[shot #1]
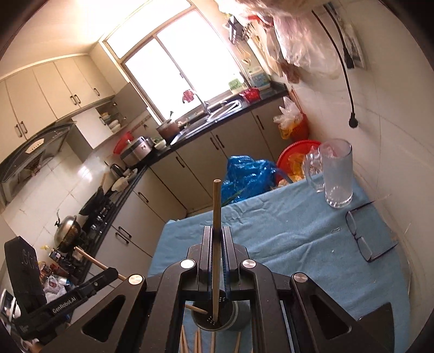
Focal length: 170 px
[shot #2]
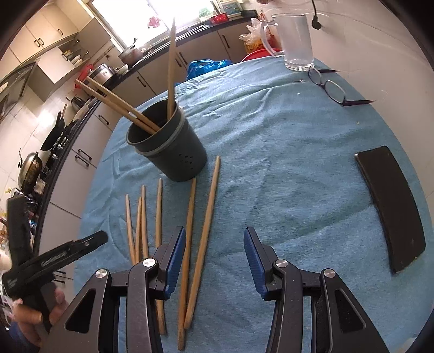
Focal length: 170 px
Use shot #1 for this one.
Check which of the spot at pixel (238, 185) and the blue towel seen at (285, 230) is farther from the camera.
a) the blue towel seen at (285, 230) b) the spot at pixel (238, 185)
b
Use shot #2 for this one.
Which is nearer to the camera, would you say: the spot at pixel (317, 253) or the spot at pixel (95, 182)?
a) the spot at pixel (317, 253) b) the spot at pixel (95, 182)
a
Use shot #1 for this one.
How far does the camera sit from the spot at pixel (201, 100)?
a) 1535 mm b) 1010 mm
a
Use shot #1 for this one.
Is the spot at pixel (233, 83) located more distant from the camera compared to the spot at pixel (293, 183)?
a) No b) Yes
b
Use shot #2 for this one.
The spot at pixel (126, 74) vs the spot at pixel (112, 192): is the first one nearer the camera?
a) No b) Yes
a
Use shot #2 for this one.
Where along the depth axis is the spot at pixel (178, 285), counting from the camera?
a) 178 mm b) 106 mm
a
